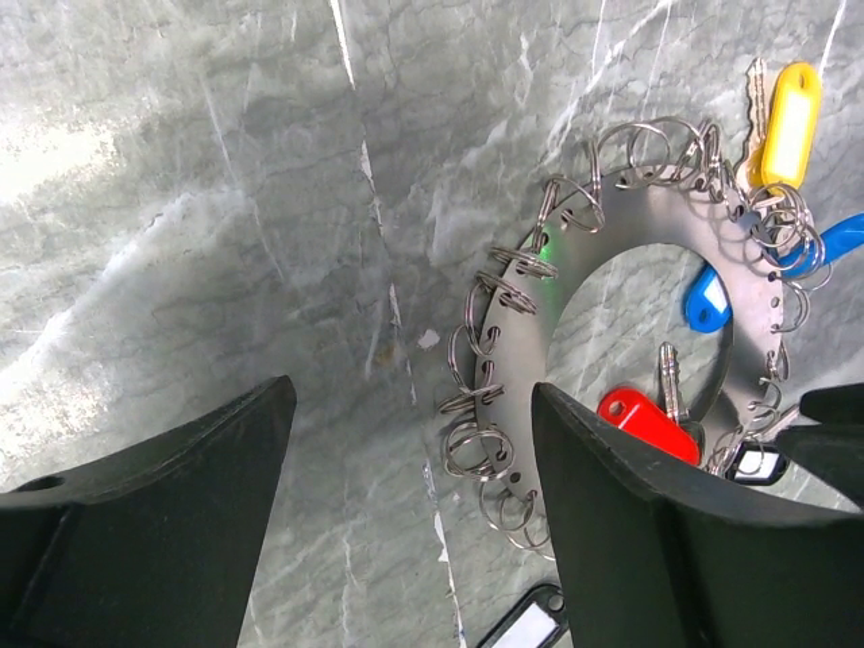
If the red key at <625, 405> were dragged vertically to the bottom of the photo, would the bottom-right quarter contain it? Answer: yes
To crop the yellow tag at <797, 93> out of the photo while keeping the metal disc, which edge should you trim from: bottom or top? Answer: top
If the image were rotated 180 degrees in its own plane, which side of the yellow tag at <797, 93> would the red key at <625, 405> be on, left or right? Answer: right
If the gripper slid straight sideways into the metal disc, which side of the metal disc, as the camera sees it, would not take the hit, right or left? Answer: right
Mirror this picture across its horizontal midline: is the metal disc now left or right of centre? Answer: right
